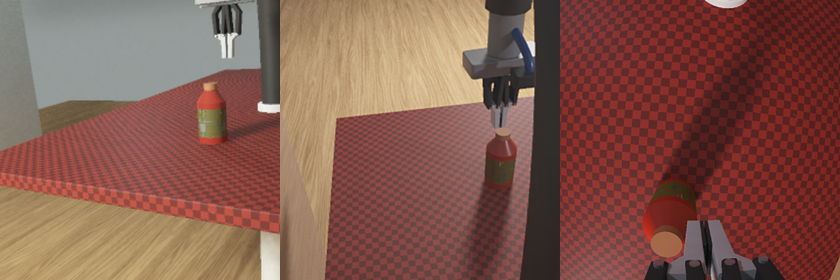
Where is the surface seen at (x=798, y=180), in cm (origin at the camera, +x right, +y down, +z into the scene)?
(16.5, 6.7, 31.6)

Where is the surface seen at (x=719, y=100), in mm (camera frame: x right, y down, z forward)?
(29, -57, 298)

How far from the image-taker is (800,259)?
331 millimetres

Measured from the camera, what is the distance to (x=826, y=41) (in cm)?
30.0

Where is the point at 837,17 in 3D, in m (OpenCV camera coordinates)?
(0.271, -0.240, 0.297)

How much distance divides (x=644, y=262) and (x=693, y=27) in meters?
0.397

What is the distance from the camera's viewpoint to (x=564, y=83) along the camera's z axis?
0.282m

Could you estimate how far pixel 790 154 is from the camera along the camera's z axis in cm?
31.1

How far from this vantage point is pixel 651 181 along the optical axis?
0.302 m

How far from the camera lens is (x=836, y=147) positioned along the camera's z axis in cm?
31.6

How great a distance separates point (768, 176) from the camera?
0.312 metres

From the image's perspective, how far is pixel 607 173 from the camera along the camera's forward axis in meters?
0.298

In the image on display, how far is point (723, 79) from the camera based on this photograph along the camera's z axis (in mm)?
296
